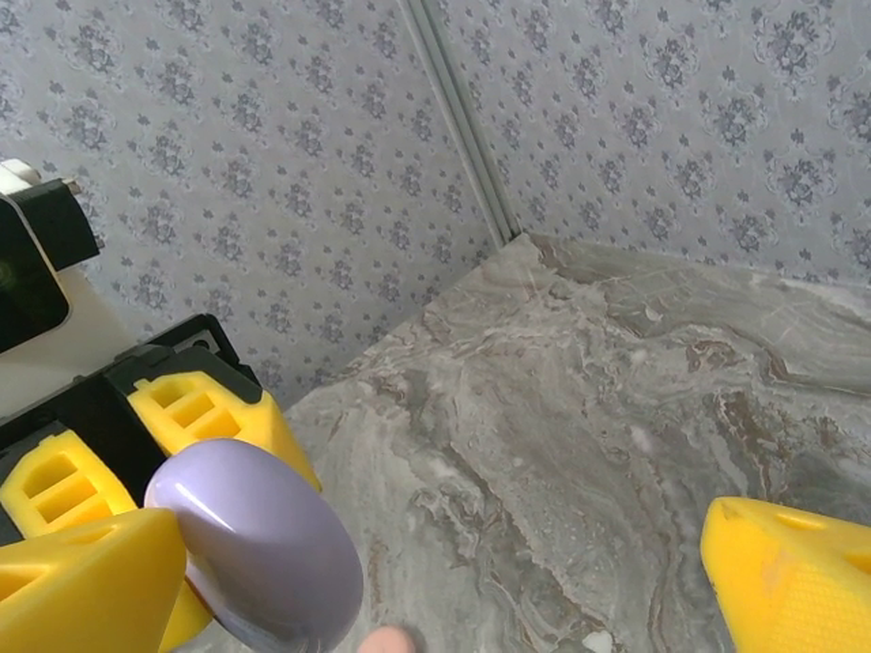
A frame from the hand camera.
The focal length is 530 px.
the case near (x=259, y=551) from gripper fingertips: 32 millimeters
